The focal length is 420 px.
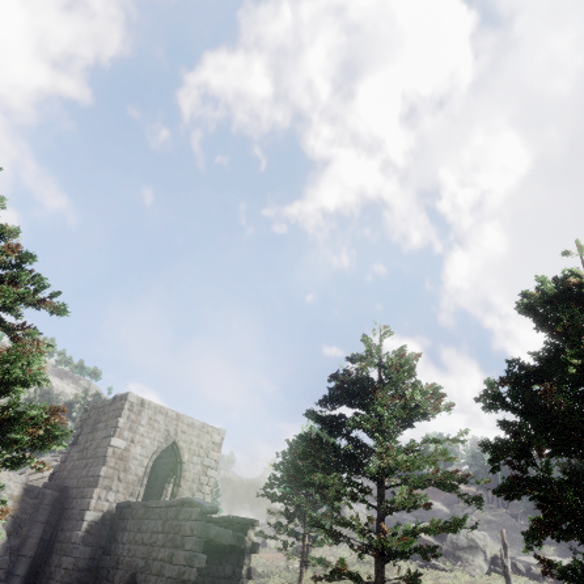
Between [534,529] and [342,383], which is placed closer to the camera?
[534,529]

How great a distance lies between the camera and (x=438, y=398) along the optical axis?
15.2m

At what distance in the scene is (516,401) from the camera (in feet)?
21.7

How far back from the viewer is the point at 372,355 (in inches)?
644

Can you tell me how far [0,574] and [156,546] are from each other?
6.82 metres

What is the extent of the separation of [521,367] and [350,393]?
7619 mm

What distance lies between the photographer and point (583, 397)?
7.93m

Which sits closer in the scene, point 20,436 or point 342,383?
point 20,436

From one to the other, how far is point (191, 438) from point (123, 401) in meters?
4.03

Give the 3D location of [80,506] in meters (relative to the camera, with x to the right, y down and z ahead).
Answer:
(-8.63, 8.84, 16.62)

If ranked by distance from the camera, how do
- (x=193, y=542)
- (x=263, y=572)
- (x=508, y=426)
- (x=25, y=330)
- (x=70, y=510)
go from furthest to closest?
1. (x=263, y=572)
2. (x=70, y=510)
3. (x=193, y=542)
4. (x=25, y=330)
5. (x=508, y=426)

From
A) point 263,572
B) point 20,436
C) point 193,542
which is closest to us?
point 20,436

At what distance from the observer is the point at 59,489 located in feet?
59.1

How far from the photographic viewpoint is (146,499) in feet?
76.9

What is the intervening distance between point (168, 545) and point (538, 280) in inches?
544

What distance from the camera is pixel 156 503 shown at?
15270 mm

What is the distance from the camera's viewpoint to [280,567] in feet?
110

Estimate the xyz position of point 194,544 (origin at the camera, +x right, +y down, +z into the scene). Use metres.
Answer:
(-3.12, 8.14, 12.94)

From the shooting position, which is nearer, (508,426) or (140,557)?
(508,426)

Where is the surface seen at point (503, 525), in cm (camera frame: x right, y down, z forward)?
(3123, 3484, 5966)

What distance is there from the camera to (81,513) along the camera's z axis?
1635 cm

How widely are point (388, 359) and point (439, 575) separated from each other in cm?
2539

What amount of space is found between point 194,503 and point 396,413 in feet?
24.5
